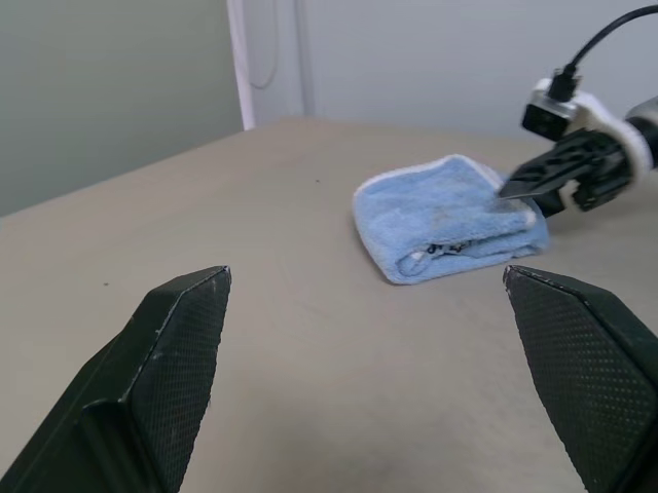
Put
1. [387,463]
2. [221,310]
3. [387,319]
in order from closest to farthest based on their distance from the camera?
[221,310]
[387,463]
[387,319]

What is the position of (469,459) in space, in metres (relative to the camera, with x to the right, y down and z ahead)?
(0.066, 0.100, 0.189)

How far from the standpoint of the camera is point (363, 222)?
14.44 inches

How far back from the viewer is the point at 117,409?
56 millimetres

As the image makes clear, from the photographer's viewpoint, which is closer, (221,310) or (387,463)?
(221,310)

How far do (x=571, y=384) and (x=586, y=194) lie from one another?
32.8 cm

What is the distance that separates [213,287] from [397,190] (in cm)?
32.5

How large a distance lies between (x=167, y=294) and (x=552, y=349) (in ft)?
0.250

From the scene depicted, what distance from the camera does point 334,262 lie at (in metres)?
0.357

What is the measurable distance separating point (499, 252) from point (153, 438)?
32.9cm

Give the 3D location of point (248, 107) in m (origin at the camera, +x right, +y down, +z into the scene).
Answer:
(-0.219, -0.383, 1.097)

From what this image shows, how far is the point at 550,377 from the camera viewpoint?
8.2 centimetres

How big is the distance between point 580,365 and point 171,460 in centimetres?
7.2

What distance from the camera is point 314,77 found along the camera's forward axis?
1014mm

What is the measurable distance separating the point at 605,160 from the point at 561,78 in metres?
0.076

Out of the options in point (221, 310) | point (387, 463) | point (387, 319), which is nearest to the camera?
point (221, 310)

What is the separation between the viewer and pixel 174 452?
0.067 metres

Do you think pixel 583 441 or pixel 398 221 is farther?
pixel 398 221

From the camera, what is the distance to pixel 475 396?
0.719 feet

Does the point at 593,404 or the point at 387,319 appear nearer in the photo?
the point at 593,404

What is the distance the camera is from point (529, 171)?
335 mm

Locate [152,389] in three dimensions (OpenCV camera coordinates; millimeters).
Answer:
(-27, 22, 61)

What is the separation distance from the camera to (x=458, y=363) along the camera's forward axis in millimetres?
241
